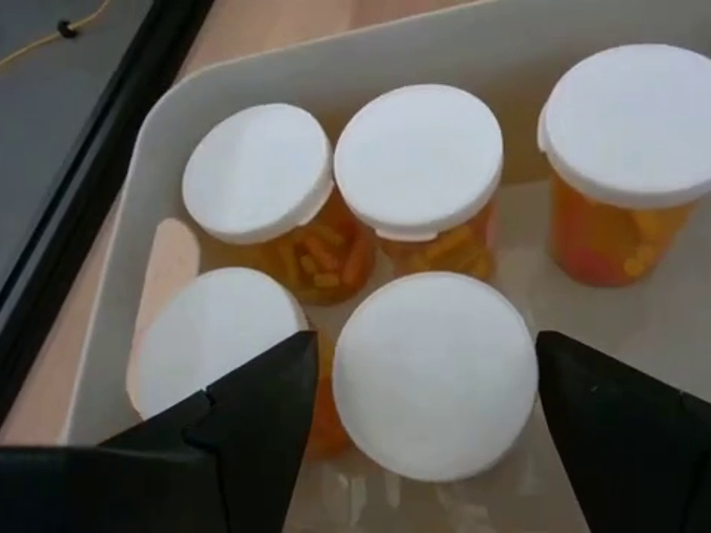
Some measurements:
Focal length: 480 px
The spot at pixel (529, 339) and the spot at pixel (316, 175): which one is nearer to the camera?

The spot at pixel (529, 339).

At what distance from the camera does the spot at pixel (357, 322) appear?

About 11.0 cm from the camera.

what depth is the spot at pixel (573, 126) at

The spot at pixel (573, 126) sits about 11.4 cm away.

The spot at pixel (64, 247) vs the spot at pixel (707, 101): is the first one nearer the camera?

No.

How far does the spot at pixel (259, 304) lie from the point of view of this shot?

About 12.2 cm from the camera.

How distant is the spot at pixel (357, 322) from the spot at pixel (573, 126)?

Around 7.1 cm, point to point.

how far is it the spot at pixel (316, 175) to the spot at pixel (707, 101)

Looks like 9.6 cm.

